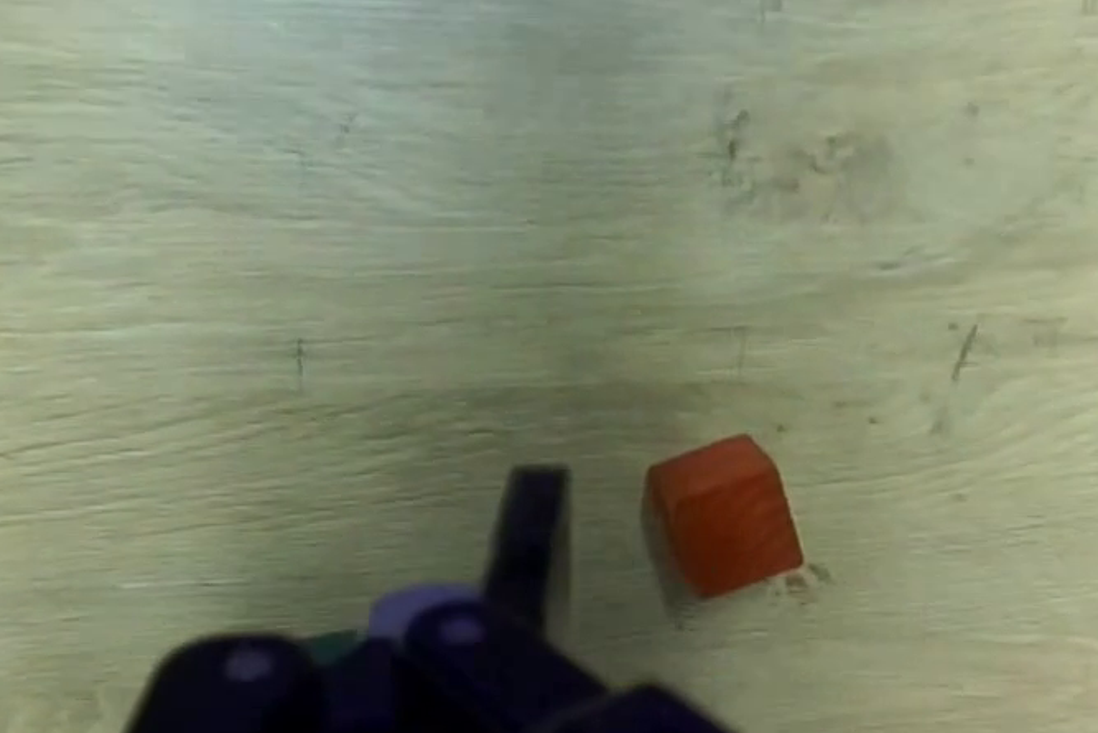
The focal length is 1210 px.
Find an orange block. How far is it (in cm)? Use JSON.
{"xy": [716, 493], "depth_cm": 42.5}
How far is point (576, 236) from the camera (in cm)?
42.3
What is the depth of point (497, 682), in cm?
10.8
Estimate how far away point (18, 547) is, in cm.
41.6
